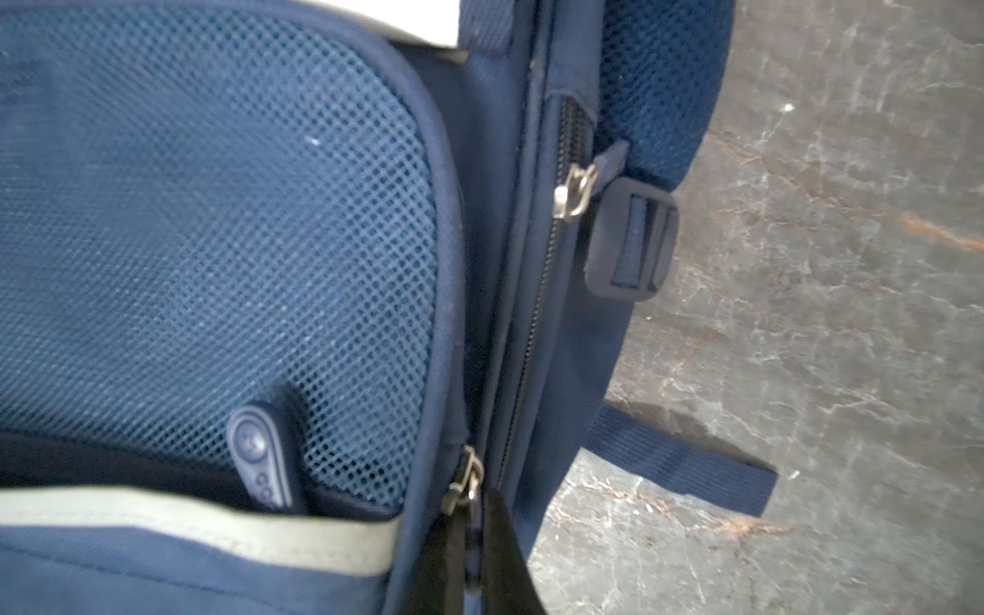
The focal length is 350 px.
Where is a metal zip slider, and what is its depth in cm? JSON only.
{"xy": [572, 195], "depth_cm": 8.8}
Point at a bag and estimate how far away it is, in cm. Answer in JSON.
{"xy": [336, 242], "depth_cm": 6.8}
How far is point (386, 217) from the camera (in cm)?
6.7
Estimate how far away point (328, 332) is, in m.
0.070
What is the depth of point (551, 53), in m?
0.082
